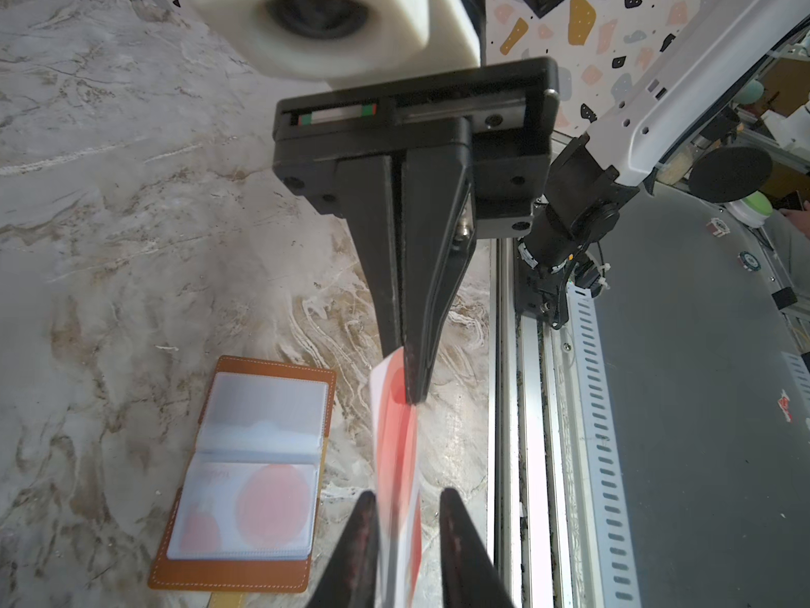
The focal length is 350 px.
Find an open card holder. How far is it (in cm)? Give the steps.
Location: (241, 574)
Edge pixels: (186, 471), (319, 489)
Span in pixels = sqrt((319 - 186)^2 + (489 - 471)^2) = 134 px
Real span: about 9.8 cm
Distance = focal length * real span / span in pixels = 350 * 9.8 / 134 = 25.6 cm
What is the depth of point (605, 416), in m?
0.394
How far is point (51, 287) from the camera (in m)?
0.303
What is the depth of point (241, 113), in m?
0.465
